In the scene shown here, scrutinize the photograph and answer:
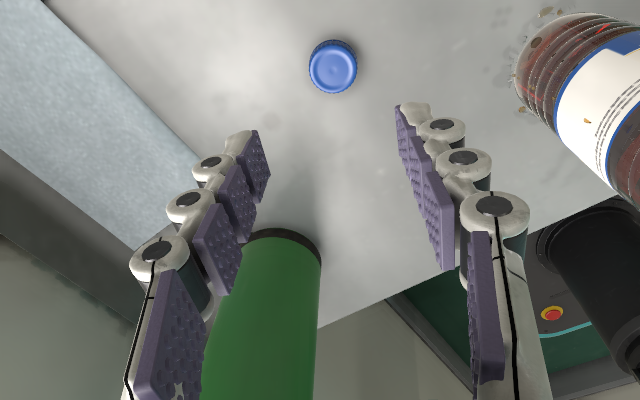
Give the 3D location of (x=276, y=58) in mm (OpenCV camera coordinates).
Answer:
(-28, -92, 253)

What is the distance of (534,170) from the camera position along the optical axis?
0.290 metres

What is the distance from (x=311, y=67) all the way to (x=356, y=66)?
0.092 ft

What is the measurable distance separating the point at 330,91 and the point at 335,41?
30 mm

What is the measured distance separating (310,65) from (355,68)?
0.092ft

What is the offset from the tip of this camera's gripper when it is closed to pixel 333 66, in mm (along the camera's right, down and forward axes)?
(5, -69, 93)

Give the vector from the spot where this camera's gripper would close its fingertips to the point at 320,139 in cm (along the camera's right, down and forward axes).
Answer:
(-0.3, -3.0, 13.5)

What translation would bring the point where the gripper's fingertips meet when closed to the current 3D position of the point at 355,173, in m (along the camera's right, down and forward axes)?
(0.024, -0.006, 0.149)

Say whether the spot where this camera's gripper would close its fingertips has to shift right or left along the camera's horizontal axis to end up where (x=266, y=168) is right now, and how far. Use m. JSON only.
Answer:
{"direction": "left", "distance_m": 0.026}

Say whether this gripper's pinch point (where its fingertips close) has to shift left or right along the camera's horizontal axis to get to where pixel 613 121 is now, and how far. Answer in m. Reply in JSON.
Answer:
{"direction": "right", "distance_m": 0.115}

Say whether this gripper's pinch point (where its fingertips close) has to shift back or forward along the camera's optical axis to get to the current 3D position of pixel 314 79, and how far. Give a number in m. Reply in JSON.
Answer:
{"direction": "forward", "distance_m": 0.097}

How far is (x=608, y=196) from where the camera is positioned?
0.983 feet

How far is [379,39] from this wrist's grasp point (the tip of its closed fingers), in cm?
13.2

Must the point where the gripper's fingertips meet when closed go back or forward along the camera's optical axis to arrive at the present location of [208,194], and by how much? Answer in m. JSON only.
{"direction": "back", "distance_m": 0.028}

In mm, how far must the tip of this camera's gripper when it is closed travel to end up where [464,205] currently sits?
67

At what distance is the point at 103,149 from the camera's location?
295 millimetres

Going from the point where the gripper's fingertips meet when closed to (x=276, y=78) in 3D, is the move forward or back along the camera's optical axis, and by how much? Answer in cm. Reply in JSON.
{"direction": "forward", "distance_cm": 11.1}

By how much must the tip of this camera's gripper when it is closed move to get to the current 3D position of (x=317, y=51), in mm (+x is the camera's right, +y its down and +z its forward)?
(-5, -76, 89)

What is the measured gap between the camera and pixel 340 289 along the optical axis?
0.370 meters

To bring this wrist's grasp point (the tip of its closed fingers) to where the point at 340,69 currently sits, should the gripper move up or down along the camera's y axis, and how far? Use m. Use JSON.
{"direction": "up", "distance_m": 0.067}
